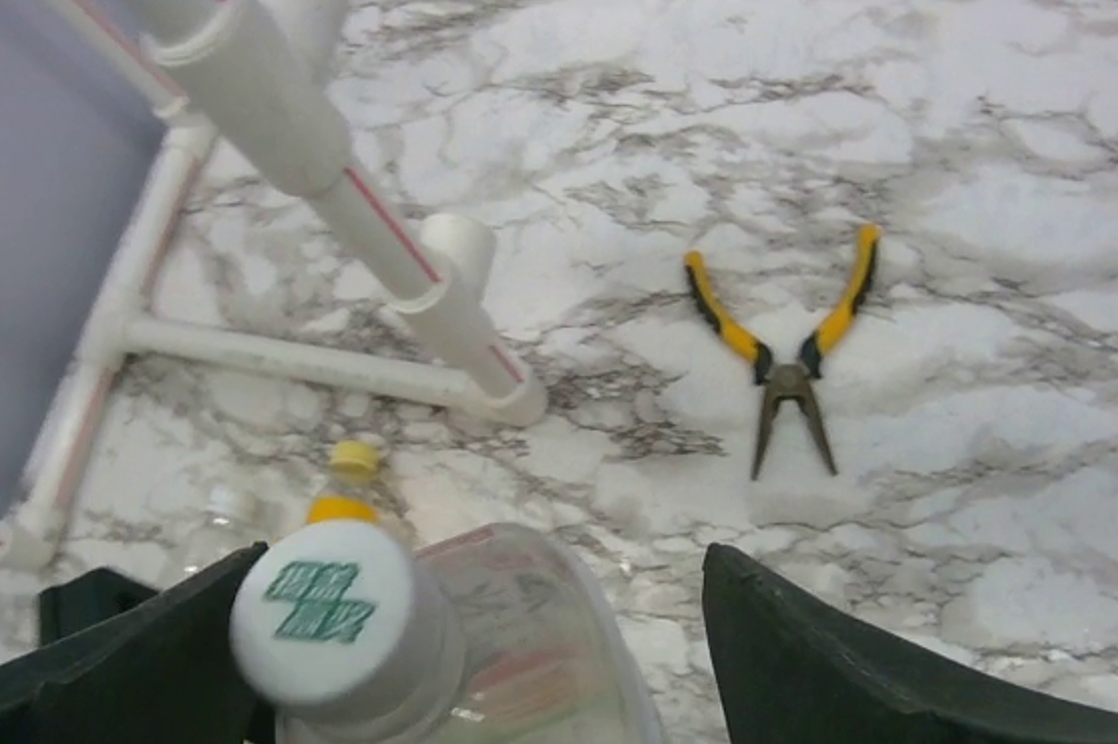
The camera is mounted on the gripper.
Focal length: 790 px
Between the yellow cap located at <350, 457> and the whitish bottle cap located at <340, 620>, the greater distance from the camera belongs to the yellow cap.
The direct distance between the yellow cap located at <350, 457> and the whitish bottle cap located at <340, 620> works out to 40.7 cm.
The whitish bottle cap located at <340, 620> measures 2.8 cm across.
